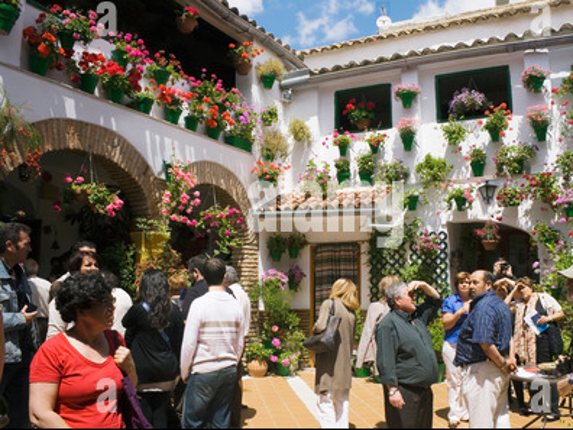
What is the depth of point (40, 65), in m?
5.926
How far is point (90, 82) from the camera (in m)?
6.566
